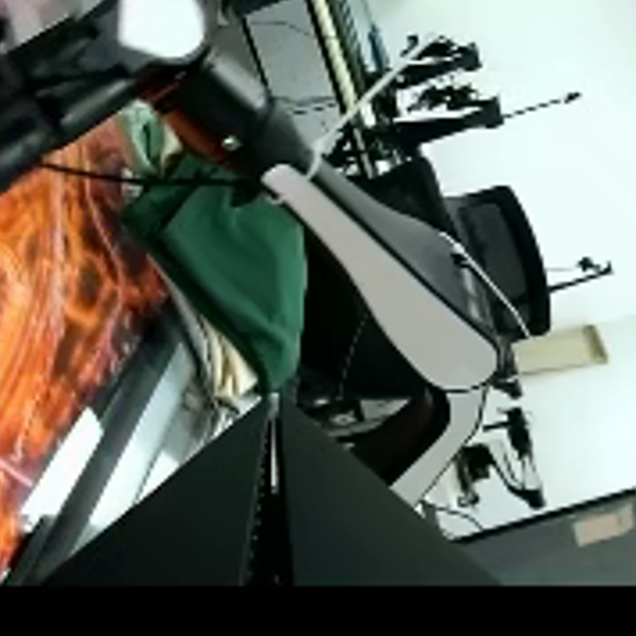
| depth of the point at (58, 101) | 43.4cm |
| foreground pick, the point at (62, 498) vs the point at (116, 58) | the point at (116, 58) |
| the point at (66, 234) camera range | 69.2cm |
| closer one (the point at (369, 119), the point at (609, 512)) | the point at (609, 512) |
